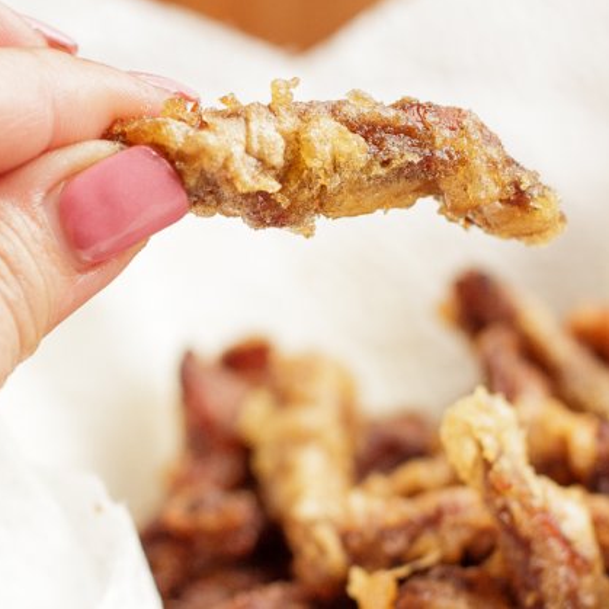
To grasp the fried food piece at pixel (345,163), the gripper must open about 1.6 centimetres.
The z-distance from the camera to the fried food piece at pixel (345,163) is 21.7 centimetres.
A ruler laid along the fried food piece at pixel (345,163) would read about 6.0 centimetres.
